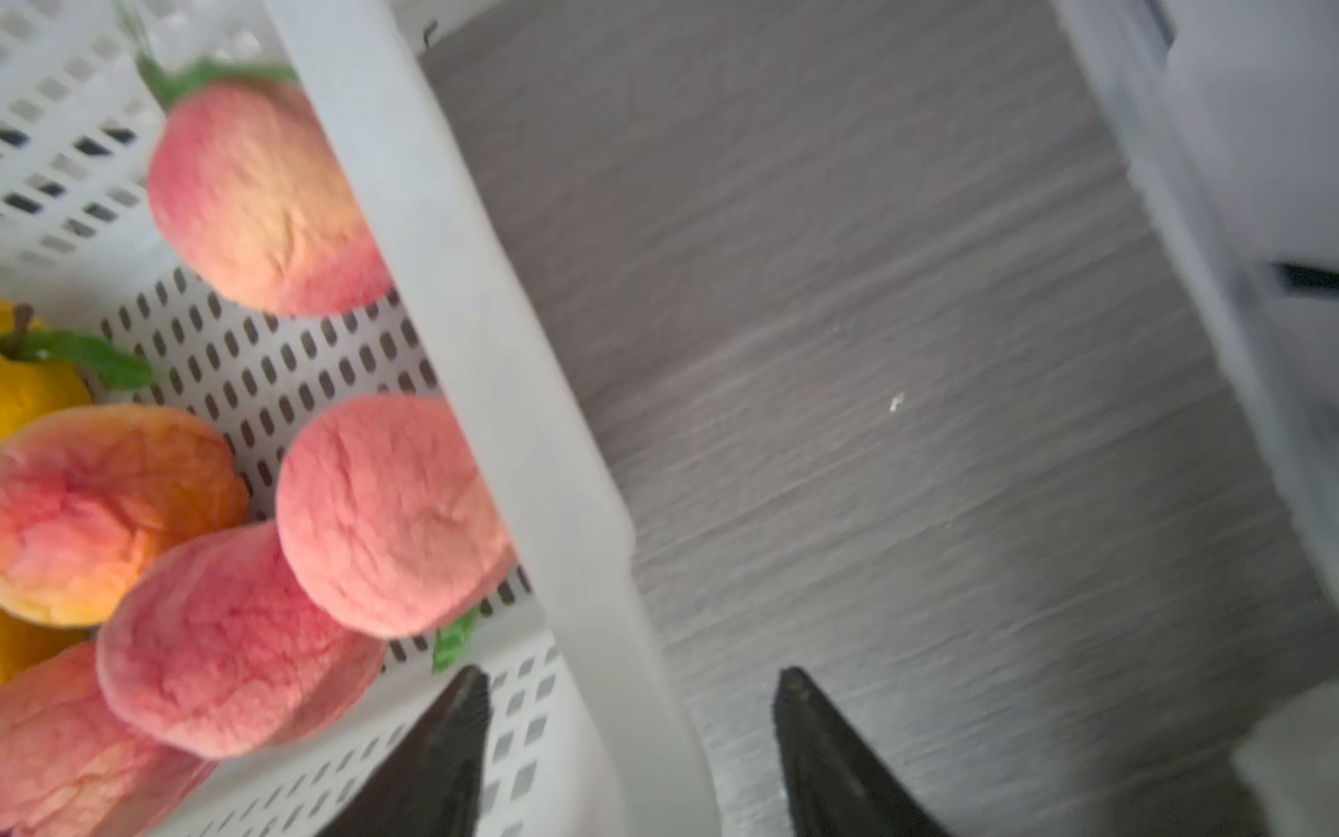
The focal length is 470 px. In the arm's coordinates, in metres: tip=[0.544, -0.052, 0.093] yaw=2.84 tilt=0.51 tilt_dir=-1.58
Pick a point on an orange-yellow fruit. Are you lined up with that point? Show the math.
Orange-yellow fruit: at (118, 480)
Going straight down, the gripper lands at: (679, 582)
Error right in the picture ≈ -0.172 m
Error up in the picture ≈ 0.034 m
Picture right, in the arm's axes = (cos(yaw), sin(yaw)) = (cos(2.84), sin(2.84)) = (-0.955, 0.297)
Picture up, in the arm's axes = (-sin(yaw), cos(yaw)) = (-0.297, -0.955)
Move = error right × picture right + error up × picture up = -0.172 × (-0.955, 0.297) + 0.034 × (-0.297, -0.955) = (0.154, -0.084) m
New position = tip + move = (0.544, -0.052) + (0.154, -0.084) = (0.698, -0.136) m
Distance to move = √(0.154² + (-0.084)²) = 0.175 m
Lined up (within 0.02 m)? 0.175 ≥ 0.02, so no
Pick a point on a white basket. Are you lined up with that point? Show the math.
White basket: at (230, 373)
Going straight down, the gripper lands at: (679, 582)
Error right in the picture ≈ -0.177 m
Error up in the picture ≈ 0.070 m
Picture right, in the arm's axes = (cos(yaw), sin(yaw)) = (cos(2.84), sin(2.84)) = (-0.955, 0.297)
Picture up, in the arm's axes = (-sin(yaw), cos(yaw)) = (-0.297, -0.955)
Move = error right × picture right + error up × picture up = -0.177 × (-0.955, 0.297) + 0.070 × (-0.297, -0.955) = (0.148, -0.119) m
New position = tip + move = (0.544, -0.052) + (0.148, -0.119) = (0.692, -0.171) m
Distance to move = √(0.148² + (-0.119)²) = 0.190 m
Lined up (within 0.02 m)? 0.190 ≥ 0.02, so no
